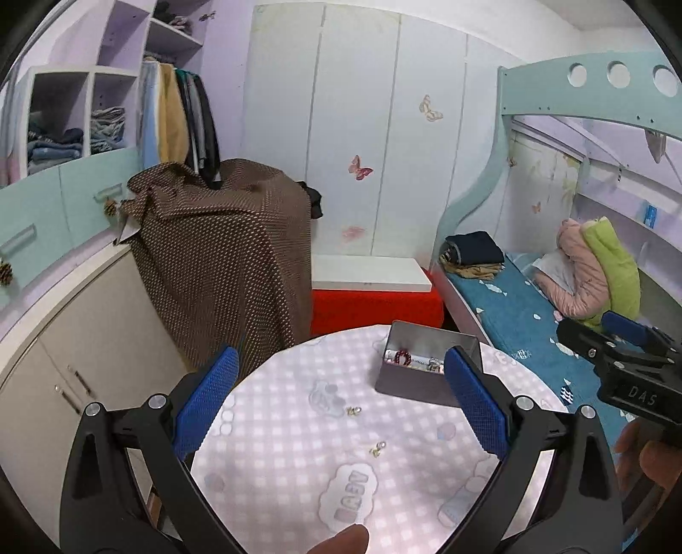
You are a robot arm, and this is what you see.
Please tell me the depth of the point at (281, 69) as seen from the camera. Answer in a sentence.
The point at (281, 69) appears at a camera distance of 98.0cm.

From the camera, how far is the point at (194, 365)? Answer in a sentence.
The depth of the point at (194, 365) is 87.8cm.

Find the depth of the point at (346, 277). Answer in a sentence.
The distance between the camera and the point at (346, 277) comes out to 126.6cm.

